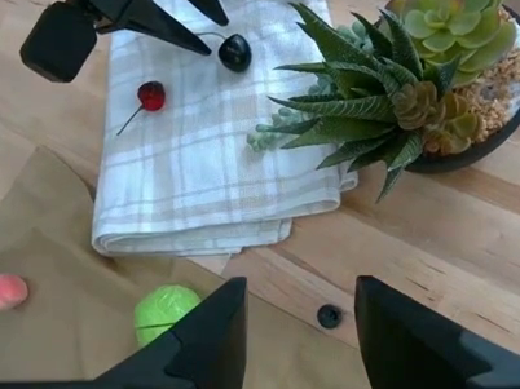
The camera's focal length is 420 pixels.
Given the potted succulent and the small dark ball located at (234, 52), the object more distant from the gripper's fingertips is the small dark ball.
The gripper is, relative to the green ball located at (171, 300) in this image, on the right.
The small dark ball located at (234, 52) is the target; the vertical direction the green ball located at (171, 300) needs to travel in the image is up.
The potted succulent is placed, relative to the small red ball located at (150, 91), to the right in this shot.
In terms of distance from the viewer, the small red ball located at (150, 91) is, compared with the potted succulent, farther.
